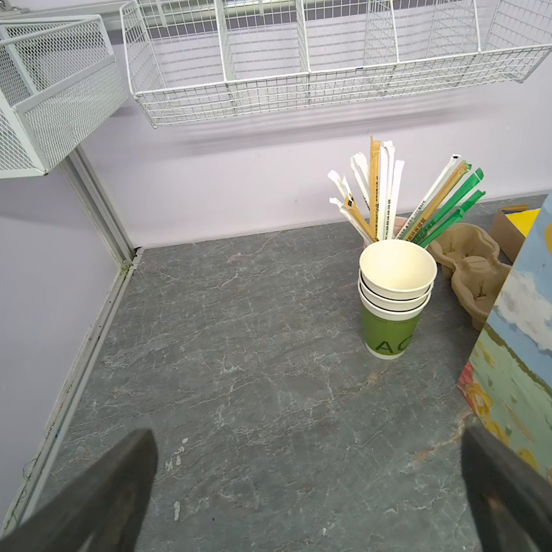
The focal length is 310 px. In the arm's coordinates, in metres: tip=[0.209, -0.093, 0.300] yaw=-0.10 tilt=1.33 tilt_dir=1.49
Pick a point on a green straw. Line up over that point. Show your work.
Green straw: at (457, 217)
Where the gripper would land: below the picture
Gap right in the picture ≈ 0.180 m
Gap up in the picture ≈ 0.278 m
Picture right, in the arm's axes = (cos(yaw), sin(yaw)) = (cos(-0.10), sin(-0.10)) = (0.995, -0.100)
Picture up, in the arm's axes = (-sin(yaw), cos(yaw)) = (0.100, 0.995)
Move = gap right × picture right + gap up × picture up = 0.180 × (0.995, -0.100) + 0.278 × (0.100, 0.995) = (0.207, 0.259) m
Target = tip + move = (0.209, -0.093) + (0.207, 0.259) = (0.416, 0.166) m
Length of the move = √(0.207² + 0.259²) = 0.332 m
Lined up to begin with (within 0.02 m)? 0.332 ≥ 0.02, so no
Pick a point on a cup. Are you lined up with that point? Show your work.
Cup: at (398, 269)
Where the gripper would land: below the picture
Gap right in the picture ≈ 0.120 m
Gap up in the picture ≈ 0.274 m
Picture right, in the arm's axes = (cos(yaw), sin(yaw)) = (cos(-0.10), sin(-0.10)) = (0.995, -0.100)
Picture up, in the arm's axes = (-sin(yaw), cos(yaw)) = (0.100, 0.995)
Move = gap right × picture right + gap up × picture up = 0.120 × (0.995, -0.100) + 0.274 × (0.100, 0.995) = (0.147, 0.261) m
Target = tip + move = (0.209, -0.093) + (0.147, 0.261) = (0.356, 0.168) m
Length of the move = √(0.147² + 0.261²) = 0.300 m
Lined up (within 0.02 m)? 0.300 ≥ 0.02, so no
